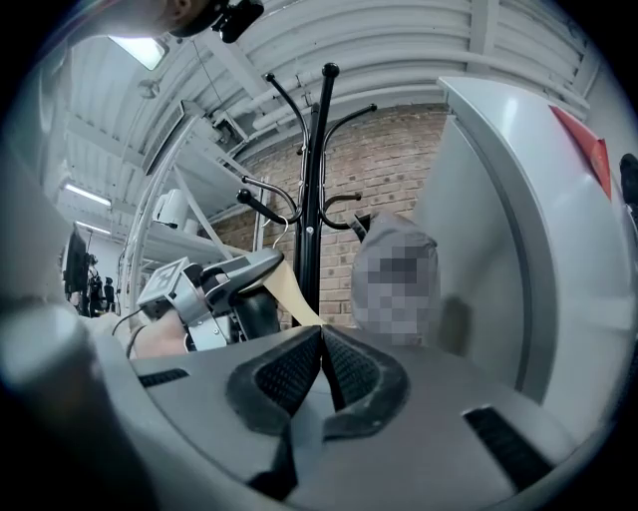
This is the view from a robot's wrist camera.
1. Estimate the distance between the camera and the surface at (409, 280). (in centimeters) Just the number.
16.3
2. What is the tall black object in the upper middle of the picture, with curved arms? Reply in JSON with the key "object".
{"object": "coat stand"}
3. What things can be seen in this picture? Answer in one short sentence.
There is a black coat stand, a hanger, a grey item partly pixelated, a brick wall, a large pale cabinet-like object, ceiling lights and a gripper.
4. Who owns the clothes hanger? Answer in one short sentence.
The photo doesn't show who owns the hanger, so I can't tell.
